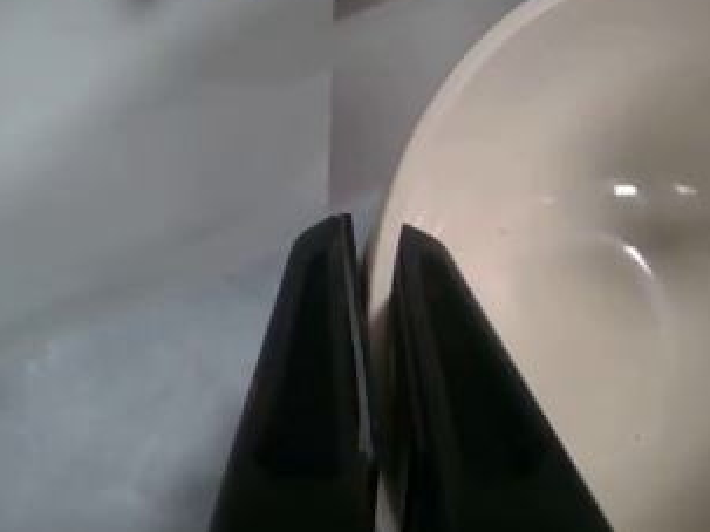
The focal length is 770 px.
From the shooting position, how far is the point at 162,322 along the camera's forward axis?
2.338 feet

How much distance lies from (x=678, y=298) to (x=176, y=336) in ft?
1.917

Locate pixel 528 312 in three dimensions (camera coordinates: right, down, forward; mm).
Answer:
(39, 11, 176)

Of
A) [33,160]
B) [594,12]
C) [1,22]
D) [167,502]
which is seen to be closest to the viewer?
[594,12]

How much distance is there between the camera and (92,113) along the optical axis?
0.920 ft

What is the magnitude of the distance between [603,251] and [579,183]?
17mm

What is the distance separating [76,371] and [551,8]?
2.132 feet

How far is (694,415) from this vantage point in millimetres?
181

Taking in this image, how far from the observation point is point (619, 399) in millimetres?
181

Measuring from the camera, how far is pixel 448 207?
6.24 inches

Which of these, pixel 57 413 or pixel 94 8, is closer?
pixel 94 8

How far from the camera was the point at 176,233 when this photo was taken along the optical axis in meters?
0.500

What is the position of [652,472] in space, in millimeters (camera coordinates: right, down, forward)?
(68, 47, 178)

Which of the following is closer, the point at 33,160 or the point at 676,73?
the point at 676,73

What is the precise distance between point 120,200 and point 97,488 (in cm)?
39.9

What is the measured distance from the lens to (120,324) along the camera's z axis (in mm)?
701

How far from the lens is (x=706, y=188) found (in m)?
0.179

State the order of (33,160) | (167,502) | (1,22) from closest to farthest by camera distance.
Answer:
1. (1,22)
2. (33,160)
3. (167,502)

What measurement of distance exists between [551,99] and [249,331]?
58.4cm

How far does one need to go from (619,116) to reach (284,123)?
0.228 metres

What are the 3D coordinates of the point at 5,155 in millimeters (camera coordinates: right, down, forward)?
(-132, -42, 283)

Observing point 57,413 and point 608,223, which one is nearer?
point 608,223

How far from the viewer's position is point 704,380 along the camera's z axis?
7.15 inches
